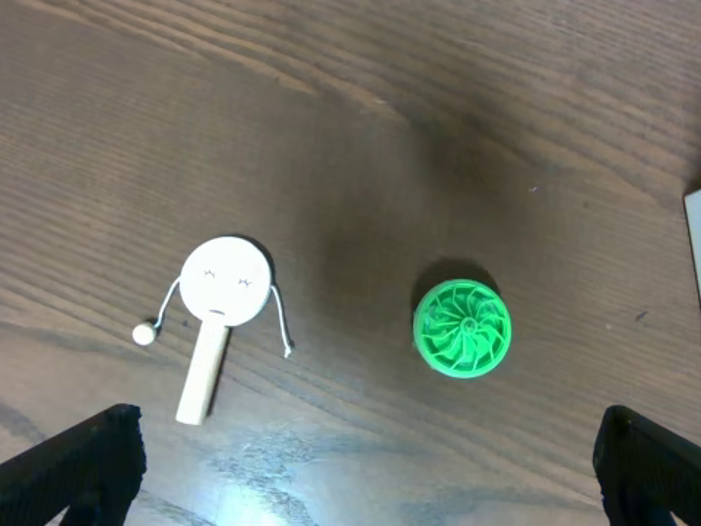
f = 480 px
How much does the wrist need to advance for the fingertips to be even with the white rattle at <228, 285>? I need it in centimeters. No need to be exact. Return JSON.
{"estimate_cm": 16}
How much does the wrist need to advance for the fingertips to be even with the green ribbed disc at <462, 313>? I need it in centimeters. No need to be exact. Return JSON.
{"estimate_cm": 14}
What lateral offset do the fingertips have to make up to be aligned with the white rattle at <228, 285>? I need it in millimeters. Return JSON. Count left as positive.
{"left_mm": 74}
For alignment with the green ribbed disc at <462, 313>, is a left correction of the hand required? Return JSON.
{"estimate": false}
